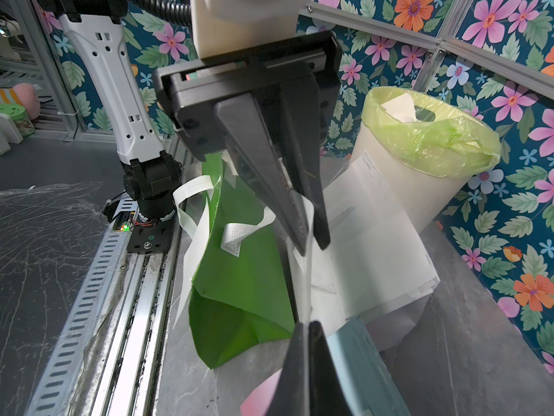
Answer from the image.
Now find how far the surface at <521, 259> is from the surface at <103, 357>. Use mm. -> 824
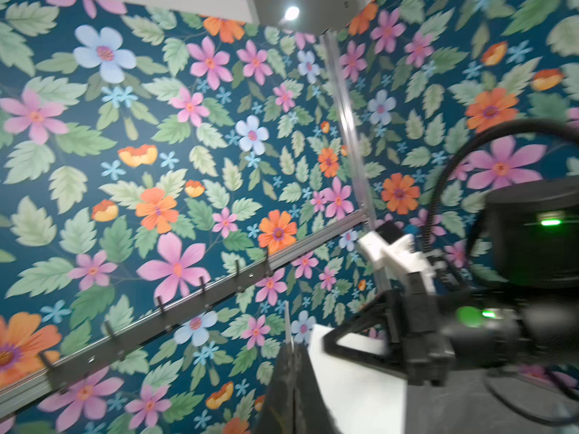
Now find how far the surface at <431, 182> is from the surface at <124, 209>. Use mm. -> 738
